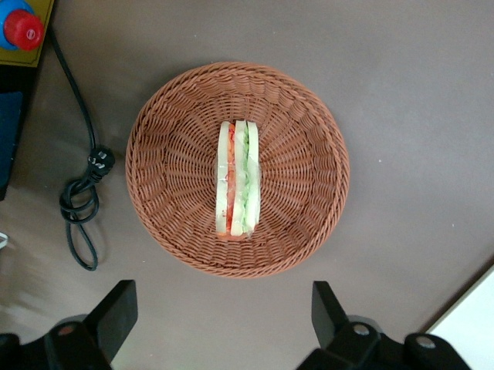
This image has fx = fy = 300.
(1) Check whether the end effector's approach axis comes within 1 centimetre of the sandwich. Yes or no?
Solution: no
(2) Please say if the basket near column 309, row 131 is on the left or right of the tool.
Solution: right
(3) Forward distance along the approach axis, fingertips to the basket? Report lengths in cm. Roughly is fine. Write numbers in words.
Solution: twenty-five centimetres
